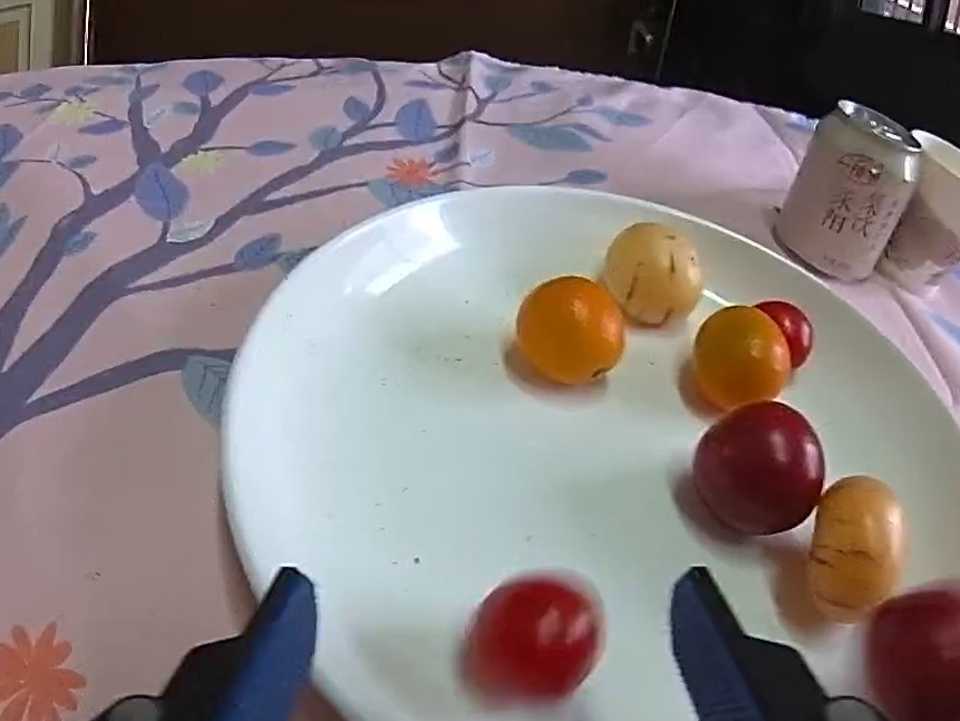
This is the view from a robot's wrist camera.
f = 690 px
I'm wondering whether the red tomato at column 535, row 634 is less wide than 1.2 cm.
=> no
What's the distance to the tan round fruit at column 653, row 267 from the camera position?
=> roughly 25.5 cm
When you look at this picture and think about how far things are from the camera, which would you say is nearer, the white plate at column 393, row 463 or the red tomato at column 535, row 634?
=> the red tomato
